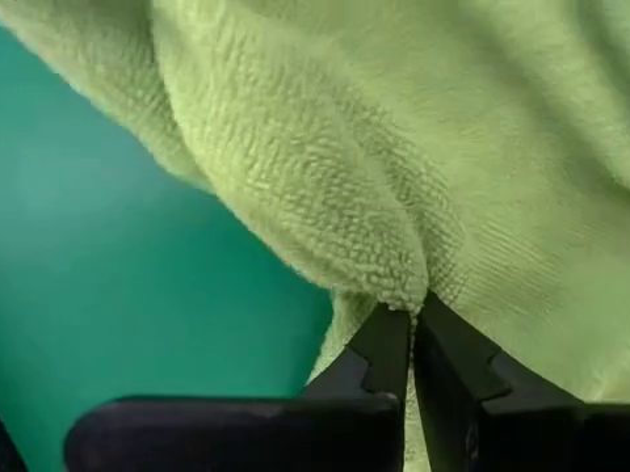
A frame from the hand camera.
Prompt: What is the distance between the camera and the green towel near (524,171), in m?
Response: Approximately 0.102 m.

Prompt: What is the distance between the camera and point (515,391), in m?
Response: Approximately 0.057 m.

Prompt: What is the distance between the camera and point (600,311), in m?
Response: Approximately 0.110 m.

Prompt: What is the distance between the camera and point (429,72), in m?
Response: Approximately 0.096 m.

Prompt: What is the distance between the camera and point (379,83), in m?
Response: Approximately 0.096 m.

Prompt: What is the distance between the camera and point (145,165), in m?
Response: Approximately 0.114 m.

